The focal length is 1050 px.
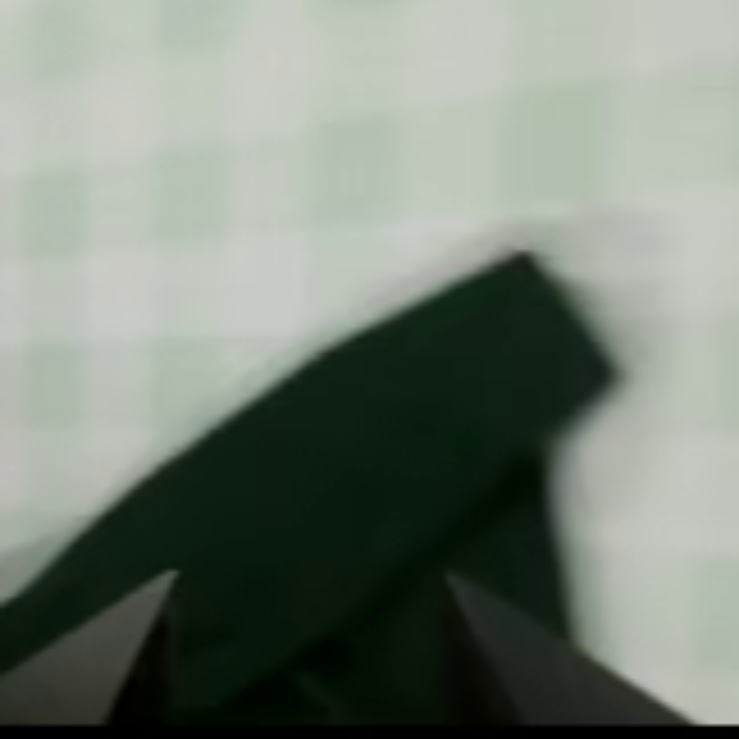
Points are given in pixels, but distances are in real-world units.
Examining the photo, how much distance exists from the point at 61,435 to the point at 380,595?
0.185 m

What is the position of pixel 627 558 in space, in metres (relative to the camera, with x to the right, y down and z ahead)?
(0.084, 0.062, 0.347)

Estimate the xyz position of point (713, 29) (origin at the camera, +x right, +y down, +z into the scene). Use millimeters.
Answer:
(101, -100, 319)

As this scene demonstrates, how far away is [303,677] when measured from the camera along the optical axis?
1.267 feet

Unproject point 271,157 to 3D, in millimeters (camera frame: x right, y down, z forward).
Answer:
(-38, -81, 402)

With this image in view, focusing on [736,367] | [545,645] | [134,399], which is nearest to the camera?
[545,645]

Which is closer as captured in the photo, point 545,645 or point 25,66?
point 545,645

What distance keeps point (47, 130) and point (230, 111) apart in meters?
0.102

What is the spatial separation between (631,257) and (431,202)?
7.3cm

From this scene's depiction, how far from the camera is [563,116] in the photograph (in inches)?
13.51

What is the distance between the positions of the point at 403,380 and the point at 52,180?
200mm

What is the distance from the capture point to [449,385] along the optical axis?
0.361 m

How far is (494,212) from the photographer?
35.8cm

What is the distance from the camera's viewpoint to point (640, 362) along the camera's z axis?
33.9 cm

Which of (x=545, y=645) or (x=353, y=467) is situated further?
(x=353, y=467)

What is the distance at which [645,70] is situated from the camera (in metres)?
0.330

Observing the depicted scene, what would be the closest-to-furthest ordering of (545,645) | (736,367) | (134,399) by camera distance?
(545,645) < (736,367) < (134,399)

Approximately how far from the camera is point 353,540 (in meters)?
0.379

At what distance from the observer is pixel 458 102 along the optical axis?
36.1cm

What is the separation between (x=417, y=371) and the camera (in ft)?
1.203

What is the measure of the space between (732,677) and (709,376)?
0.095m

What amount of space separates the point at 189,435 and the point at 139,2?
180 millimetres
